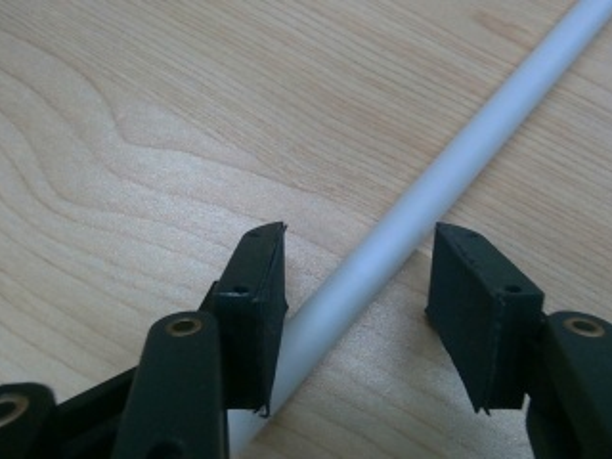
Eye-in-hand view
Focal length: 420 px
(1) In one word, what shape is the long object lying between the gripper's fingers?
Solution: Cylindrical
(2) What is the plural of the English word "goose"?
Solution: Geese
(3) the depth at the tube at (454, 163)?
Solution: 0.118 meters
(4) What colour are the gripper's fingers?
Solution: Black
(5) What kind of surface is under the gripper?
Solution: It is a light surface with a wood-grain pattern.
